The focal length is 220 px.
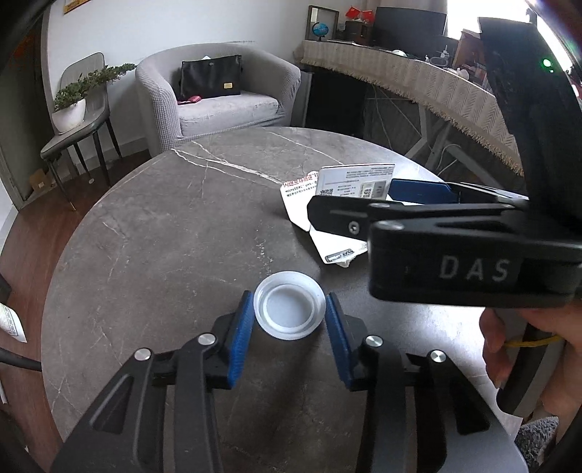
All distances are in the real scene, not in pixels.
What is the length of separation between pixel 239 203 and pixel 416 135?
1.34m

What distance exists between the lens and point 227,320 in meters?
0.09

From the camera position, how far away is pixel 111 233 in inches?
5.75

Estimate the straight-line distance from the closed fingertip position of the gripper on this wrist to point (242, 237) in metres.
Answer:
0.06

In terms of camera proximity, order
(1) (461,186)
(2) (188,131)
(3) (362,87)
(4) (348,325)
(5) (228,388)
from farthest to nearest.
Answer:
(3) (362,87), (2) (188,131), (1) (461,186), (4) (348,325), (5) (228,388)

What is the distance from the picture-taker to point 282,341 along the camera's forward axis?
11.4 centimetres

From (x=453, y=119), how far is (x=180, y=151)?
0.80 m

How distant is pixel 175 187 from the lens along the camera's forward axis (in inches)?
7.39

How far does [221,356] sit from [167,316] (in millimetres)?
63

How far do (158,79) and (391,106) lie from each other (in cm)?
132.5

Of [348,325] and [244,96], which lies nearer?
[348,325]

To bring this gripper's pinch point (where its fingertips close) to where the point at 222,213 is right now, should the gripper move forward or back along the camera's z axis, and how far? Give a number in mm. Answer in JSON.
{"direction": "forward", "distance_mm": 41}

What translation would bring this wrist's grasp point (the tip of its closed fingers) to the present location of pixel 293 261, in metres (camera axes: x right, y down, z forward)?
(0.003, -0.021, 0.018)

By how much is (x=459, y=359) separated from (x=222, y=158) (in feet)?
0.93

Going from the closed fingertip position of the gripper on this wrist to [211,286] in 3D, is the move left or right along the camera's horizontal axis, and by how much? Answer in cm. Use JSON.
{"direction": "left", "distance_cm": 4.8}

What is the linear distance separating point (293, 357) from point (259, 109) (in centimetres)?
99.3

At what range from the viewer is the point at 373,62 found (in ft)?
2.34

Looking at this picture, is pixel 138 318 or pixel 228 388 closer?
pixel 228 388

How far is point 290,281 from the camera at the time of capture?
5.06 inches

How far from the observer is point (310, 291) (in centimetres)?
12.7

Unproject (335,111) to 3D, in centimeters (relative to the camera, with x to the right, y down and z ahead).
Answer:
(32.3, -89.7, 134.3)

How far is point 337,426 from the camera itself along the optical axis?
0.08m

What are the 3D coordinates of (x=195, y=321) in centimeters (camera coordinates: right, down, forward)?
(-5.4, 4.6, 11.5)

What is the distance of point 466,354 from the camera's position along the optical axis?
0.11 m

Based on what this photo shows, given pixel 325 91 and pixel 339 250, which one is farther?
pixel 325 91

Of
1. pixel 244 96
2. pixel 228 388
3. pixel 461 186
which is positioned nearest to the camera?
pixel 228 388

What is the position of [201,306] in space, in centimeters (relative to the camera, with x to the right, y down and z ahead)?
(-5.2, 3.9, 12.1)
